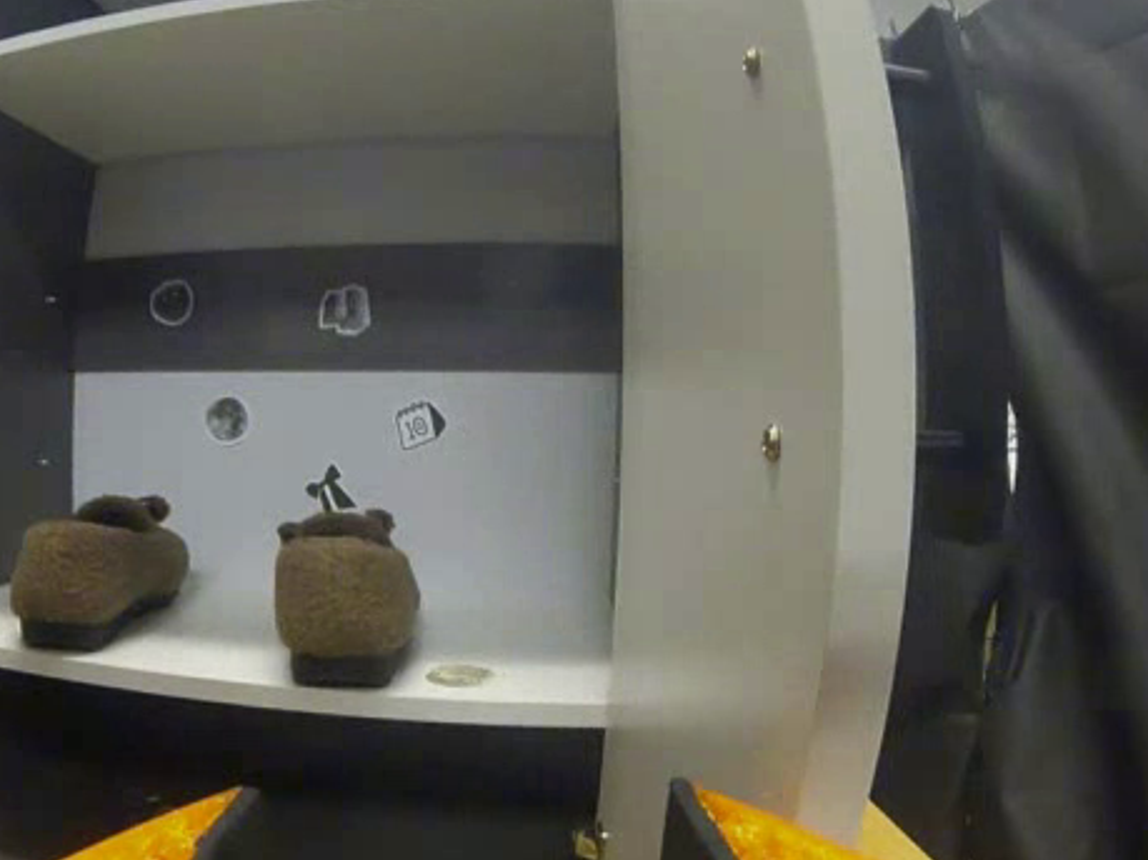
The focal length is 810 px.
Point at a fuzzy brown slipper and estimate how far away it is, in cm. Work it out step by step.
Position in the image: (346, 583)
Endpoints: (276, 597), (418, 597)
Size in the image = 418 − 276 = 142 px
Actual size ≈ 7.5 cm
Distance from the camera = focal length × actual size / size in the image = 810 × 7.5 / 142 = 42.8 cm
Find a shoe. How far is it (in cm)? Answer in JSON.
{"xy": [101, 558], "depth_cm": 46.2}
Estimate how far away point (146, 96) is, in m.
0.54
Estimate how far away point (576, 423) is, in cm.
66.9
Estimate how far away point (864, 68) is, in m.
0.12
